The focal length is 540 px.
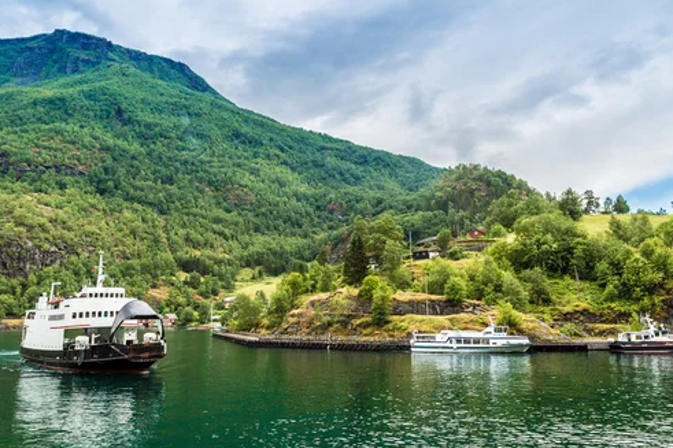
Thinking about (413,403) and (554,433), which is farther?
(413,403)

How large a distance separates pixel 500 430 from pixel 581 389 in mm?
25585

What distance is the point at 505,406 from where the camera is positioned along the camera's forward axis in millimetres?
60373

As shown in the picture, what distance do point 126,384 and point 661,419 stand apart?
2653 inches

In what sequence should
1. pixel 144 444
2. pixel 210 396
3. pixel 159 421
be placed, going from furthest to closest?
pixel 210 396
pixel 159 421
pixel 144 444

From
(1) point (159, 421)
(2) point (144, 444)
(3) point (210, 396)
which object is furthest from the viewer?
(3) point (210, 396)

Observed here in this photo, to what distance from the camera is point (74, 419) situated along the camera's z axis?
56.1 meters

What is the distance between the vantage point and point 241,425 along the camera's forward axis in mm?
53761

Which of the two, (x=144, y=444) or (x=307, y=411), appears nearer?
(x=144, y=444)

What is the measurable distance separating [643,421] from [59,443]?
54.3m

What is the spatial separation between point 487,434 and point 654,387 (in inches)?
1458

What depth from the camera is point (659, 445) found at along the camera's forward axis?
4462cm

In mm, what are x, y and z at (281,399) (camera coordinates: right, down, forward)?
(-6690, 21631, 66685)

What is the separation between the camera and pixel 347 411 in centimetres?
5868

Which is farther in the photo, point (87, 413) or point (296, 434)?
point (87, 413)

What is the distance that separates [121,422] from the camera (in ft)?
181

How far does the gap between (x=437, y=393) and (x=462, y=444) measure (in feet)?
76.0

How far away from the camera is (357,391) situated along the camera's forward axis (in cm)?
7107

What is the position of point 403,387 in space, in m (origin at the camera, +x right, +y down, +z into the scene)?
(9.23, 22.46, 74.13)

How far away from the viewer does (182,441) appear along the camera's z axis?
4793 cm

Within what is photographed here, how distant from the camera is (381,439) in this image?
47812 mm

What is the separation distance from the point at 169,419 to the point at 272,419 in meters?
10.6

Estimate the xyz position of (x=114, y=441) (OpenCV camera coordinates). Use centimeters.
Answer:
(-1945, 1920, 4799)
